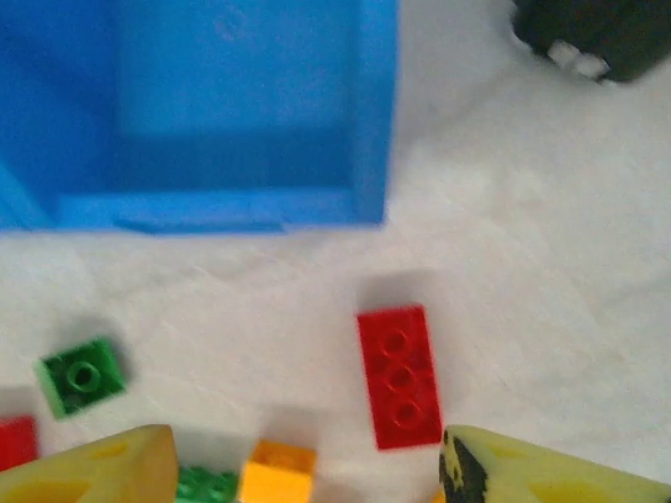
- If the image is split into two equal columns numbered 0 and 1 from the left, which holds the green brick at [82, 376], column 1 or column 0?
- column 0
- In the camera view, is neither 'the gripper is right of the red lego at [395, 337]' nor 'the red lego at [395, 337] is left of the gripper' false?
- no
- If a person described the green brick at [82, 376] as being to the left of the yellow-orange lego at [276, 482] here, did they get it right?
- yes
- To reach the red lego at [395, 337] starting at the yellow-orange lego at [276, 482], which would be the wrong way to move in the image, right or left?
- left
